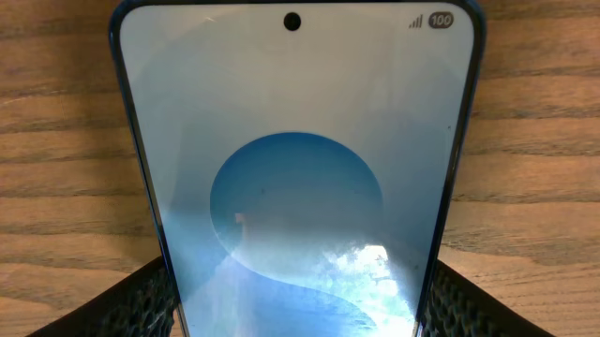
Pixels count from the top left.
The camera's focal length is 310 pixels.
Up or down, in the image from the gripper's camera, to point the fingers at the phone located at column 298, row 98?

up

